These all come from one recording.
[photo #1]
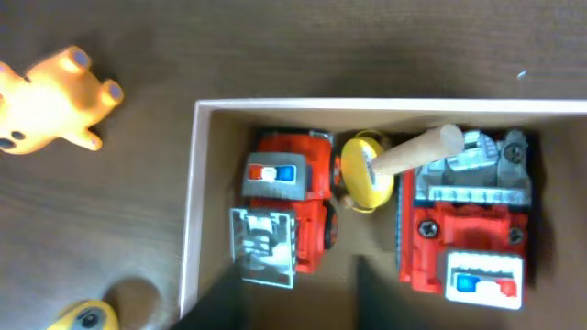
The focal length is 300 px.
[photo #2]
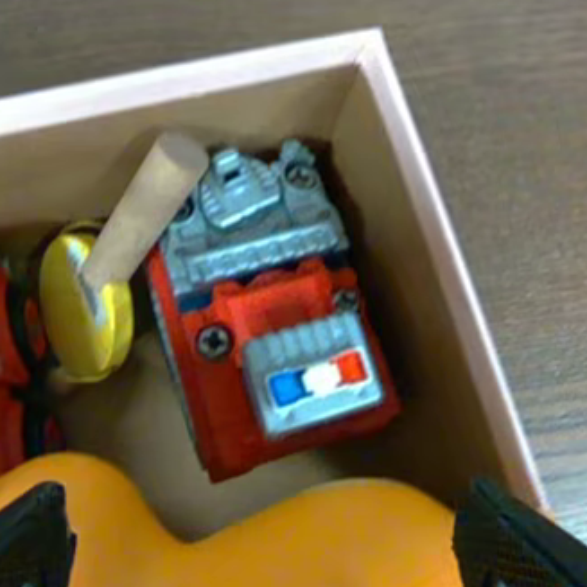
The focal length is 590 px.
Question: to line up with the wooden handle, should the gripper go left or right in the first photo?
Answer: Right.

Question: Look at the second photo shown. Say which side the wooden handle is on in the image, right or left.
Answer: Left.

